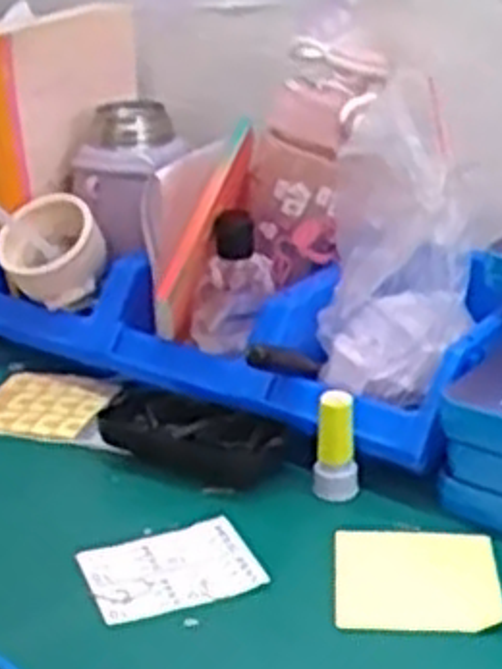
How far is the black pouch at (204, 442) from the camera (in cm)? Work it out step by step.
Opposite edges: (98, 413), (282, 461)
Real size ≈ 11.0 cm
Apparent size = √((282 − 98)² + (461 − 413)²) = 190 px
Focal length ≈ 1230 px
Distance from the camera = focal length × real size ÷ apparent size = 1230 × 11.0 ÷ 190 = 71.2 cm
